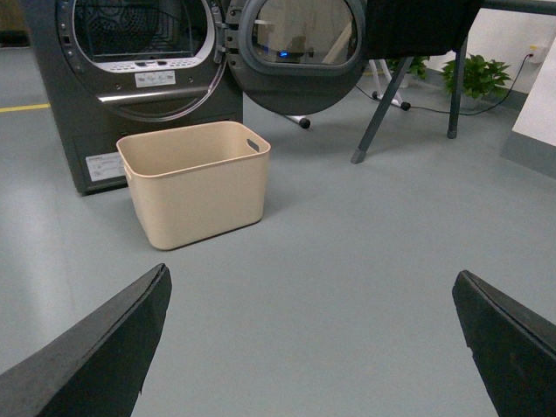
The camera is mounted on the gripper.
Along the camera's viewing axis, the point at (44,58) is 93.4 cm out.
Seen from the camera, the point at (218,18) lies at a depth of 111.6 cm.
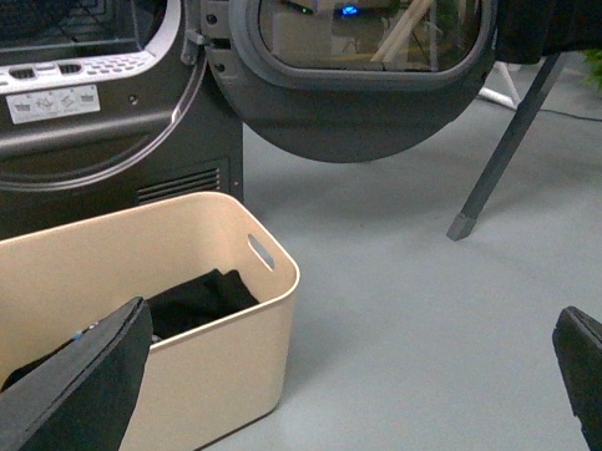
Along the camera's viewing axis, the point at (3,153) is 73.5 cm out.
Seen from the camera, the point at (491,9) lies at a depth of 87.9 cm.
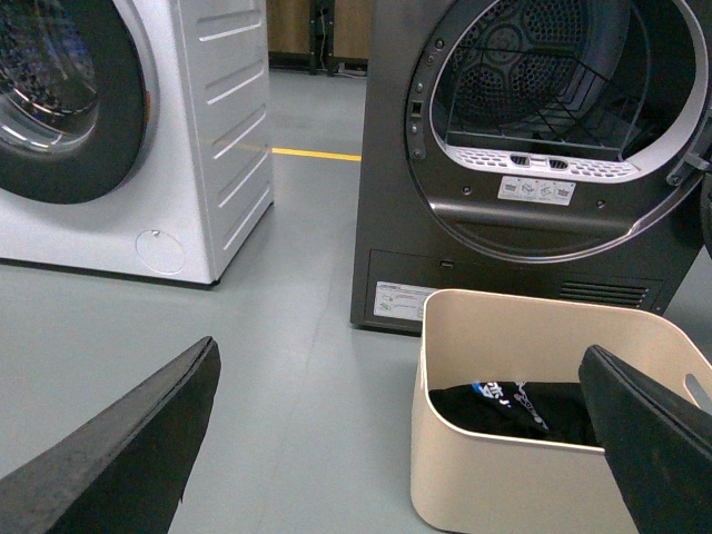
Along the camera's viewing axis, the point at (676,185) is 69.5 cm out.
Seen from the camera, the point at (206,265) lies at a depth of 94.0 cm.
